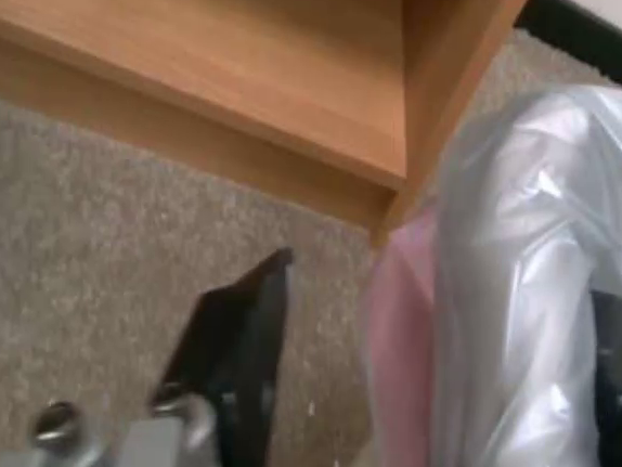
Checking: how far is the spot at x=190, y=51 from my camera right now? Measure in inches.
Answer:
Estimated at 15.3 inches.
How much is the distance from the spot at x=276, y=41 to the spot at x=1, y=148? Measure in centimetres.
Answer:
Looks like 20.0 centimetres.
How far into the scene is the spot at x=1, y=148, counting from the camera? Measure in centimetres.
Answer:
Looks like 38.5 centimetres.
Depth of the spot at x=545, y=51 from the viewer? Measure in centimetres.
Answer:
Roughly 68.0 centimetres.
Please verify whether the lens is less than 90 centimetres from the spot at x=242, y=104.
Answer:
Yes
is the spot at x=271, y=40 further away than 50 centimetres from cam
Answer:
No
